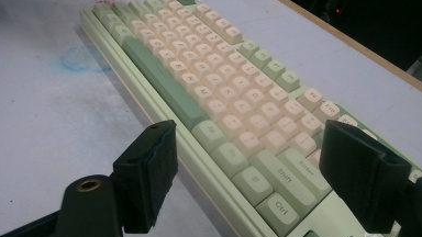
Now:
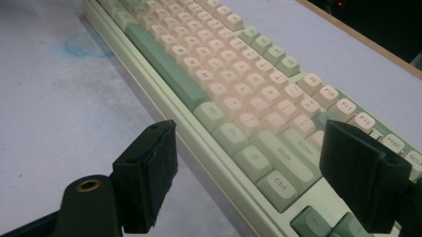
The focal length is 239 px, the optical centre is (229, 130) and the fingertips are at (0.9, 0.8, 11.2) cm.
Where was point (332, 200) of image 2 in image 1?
[334, 223]
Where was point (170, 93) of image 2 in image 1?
[168, 111]
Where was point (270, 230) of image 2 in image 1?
out of view
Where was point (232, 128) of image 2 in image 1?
[231, 149]
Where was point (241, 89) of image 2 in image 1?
[240, 106]
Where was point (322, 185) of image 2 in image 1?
[324, 208]
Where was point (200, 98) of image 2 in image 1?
[199, 116]
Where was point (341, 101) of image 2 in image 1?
[342, 118]
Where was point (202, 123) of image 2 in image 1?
[201, 143]
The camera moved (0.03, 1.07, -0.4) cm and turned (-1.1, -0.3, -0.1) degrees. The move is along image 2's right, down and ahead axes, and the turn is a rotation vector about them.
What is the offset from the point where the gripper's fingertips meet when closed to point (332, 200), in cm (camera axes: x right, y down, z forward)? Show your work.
Same point in image 1: (334, 223)
Lens distortion: small
Corrected for the turn = (334, 223) rotated by (1.1, 0.3, 0.1) degrees = (335, 218)
Disparity in y = 218 - 200 = 18 px
Pixels from centre = 218 - 130 = 88 px
Depth = (focal length · move down - pixels from centre · move ahead) / disparity = (239 · 1.07 - 88 · (-0.4)) / 18 = (255.73 - (-35.2)) / 18 = 290.93 / 18 = 16.2 cm
Right of the camera = (x - centre x) · depth / focal length = (332 - 229) · 16.2 / 239 = 7.0 cm
Down from the camera = (y - centre y) · depth / focal length = (200 - 130) · 16.2 / 239 = 4.7 cm
From the fingertips = (right, down, depth) - fingertips = (7.0, 4.7, 16.2) - (0.9, 0.8, 11.2) = (6.1, 3.9, 5.0) cm
Between the fingers? no
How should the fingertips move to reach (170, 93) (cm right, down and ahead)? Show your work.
Same point in image 1: (168, 111)
Lens distortion: small
Corrected for the turn = (168, 111) rotated by (1.1, 0.3, 0.1) degrees = (169, 106)
Disparity in y = 106 - 93 = 13 px
Pixels from centre = 106 - 130 = -24 px
Depth = (focal length · move down - pixels from centre · move ahead) / disparity = (239 · 1.07 - (-24) · (-0.4)) / 13 = (255.73 - 9.6) / 13 = 246.13 / 13 = 18.9 cm
Right of the camera = (x - centre x) · depth / focal length = (170 - 229) · 18.9 / 239 = -4.7 cm
Down from the camera = (y - centre y) · depth / focal length = (93 - 130) · 18.9 / 239 = -2.9 cm
From the fingertips = (right, down, depth) - fingertips = (-4.7, -2.9, 18.9) - (0.9, 0.8, 11.2) = (-5.6, -3.7, 7.7) cm
Between the fingers? no
